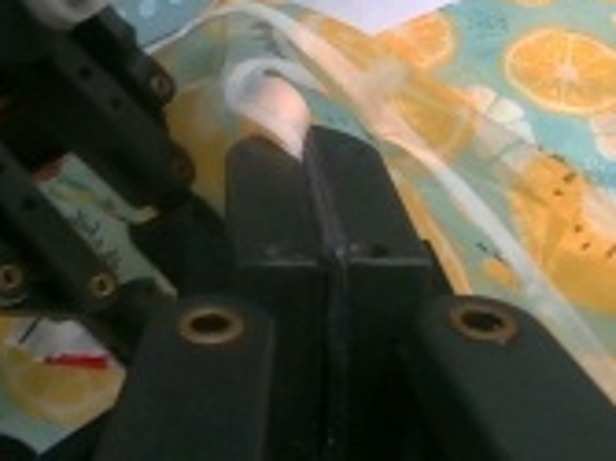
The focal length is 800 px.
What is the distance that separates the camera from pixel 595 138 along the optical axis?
0.311 m

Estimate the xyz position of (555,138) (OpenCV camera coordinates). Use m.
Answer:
(0.092, -0.035, 0.311)

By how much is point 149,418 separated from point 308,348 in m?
0.026

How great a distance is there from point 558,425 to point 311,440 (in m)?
0.030

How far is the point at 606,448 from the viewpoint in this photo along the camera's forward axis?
0.200 ft

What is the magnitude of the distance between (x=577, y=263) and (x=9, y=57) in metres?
0.188

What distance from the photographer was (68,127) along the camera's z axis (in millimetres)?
192

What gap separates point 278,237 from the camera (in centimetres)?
8.6

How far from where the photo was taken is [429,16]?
13.79 inches

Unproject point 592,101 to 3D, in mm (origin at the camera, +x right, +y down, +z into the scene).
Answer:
(110, -51, 321)

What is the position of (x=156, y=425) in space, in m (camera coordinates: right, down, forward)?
(-0.011, 0.014, 0.060)

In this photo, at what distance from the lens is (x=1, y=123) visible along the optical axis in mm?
194

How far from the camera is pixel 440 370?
0.230 ft

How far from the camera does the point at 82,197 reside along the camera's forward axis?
10.97 inches

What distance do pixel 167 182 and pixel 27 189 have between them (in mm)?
43

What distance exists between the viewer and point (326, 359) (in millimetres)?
84
